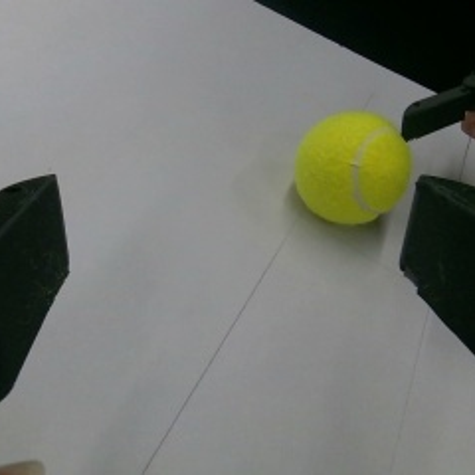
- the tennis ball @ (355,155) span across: 2.5 inches
